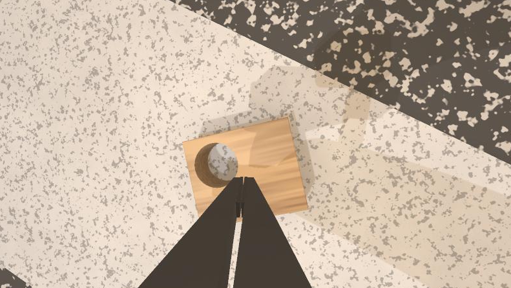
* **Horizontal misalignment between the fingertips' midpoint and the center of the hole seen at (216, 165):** 3 cm
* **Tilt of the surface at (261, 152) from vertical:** 90°
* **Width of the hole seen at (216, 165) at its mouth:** 4 cm
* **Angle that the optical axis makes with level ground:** 81°
